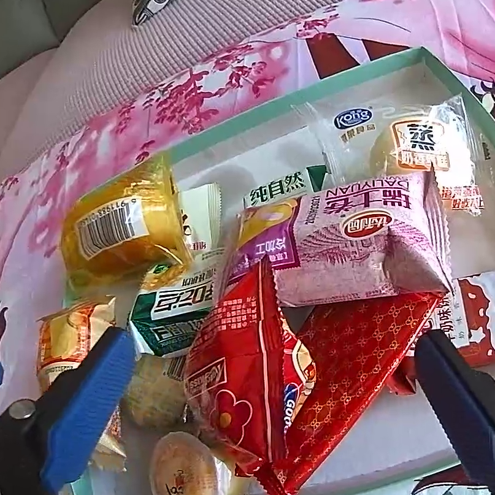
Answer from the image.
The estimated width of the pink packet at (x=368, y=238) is 4.5 centimetres.
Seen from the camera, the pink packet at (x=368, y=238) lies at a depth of 13.0 centimetres.
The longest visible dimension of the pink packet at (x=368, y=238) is 8.6 centimetres.
